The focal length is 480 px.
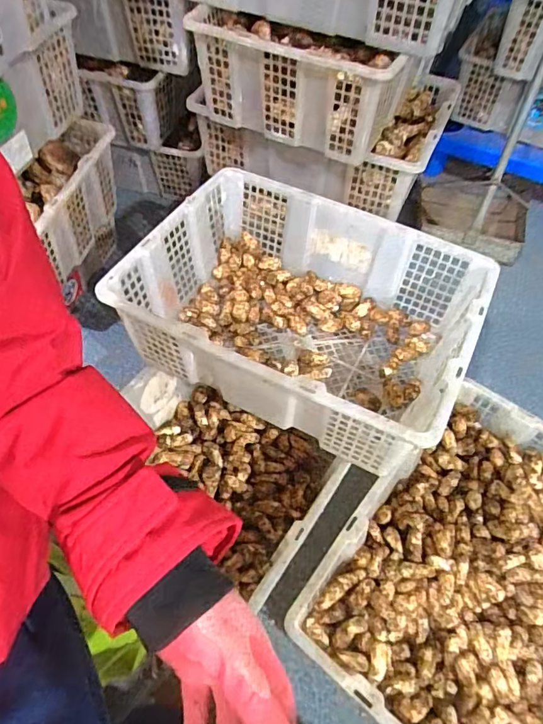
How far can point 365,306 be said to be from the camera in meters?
0.821

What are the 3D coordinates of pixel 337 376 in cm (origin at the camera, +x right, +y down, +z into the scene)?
(10.5, 2.3, 75.6)

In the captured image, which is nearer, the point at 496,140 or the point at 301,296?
the point at 301,296

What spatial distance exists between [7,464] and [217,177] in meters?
0.643

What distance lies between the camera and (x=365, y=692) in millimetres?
530

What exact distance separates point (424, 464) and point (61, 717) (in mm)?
610

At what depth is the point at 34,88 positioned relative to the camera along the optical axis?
75.0 centimetres

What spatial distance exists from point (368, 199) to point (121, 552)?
2.673ft

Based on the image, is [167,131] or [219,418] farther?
[167,131]

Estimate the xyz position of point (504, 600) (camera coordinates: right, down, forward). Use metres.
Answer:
(0.315, 0.323, 0.646)

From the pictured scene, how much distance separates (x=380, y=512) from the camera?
70.9cm

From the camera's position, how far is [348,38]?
2.496 feet

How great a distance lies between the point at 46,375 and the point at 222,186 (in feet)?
1.941

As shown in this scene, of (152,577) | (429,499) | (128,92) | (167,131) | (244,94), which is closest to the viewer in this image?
(152,577)

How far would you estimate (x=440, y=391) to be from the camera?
0.589 metres

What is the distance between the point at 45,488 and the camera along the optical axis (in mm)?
329

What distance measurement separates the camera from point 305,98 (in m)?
0.764

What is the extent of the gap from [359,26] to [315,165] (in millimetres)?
245

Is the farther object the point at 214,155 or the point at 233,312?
the point at 214,155

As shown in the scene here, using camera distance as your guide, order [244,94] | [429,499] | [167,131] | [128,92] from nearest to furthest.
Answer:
[429,499] < [244,94] < [128,92] < [167,131]

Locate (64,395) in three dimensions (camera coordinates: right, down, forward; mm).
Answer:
(-148, 24, 342)

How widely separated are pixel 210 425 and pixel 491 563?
1.583ft

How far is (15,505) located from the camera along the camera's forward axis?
33.2cm
